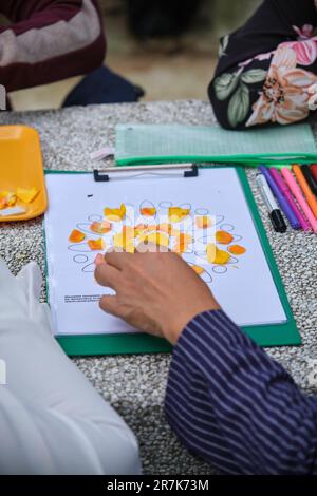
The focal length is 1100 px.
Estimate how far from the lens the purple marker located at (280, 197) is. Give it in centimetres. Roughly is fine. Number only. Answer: 115
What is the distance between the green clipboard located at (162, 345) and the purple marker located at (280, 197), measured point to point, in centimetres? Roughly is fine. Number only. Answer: 25
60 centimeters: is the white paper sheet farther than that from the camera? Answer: yes
